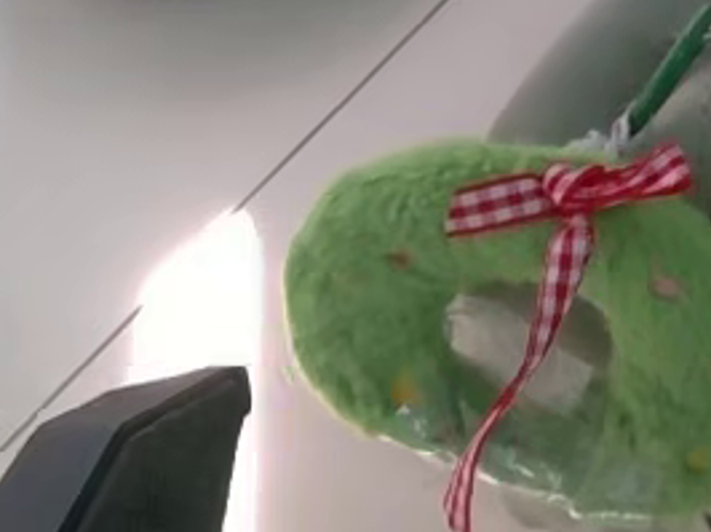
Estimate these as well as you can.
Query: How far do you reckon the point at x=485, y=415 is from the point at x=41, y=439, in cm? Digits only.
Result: 9.3
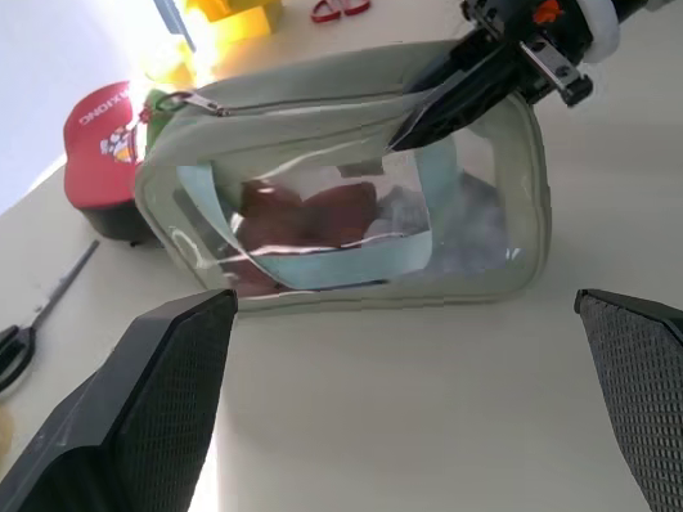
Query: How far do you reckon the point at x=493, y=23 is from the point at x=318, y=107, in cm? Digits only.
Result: 9.7
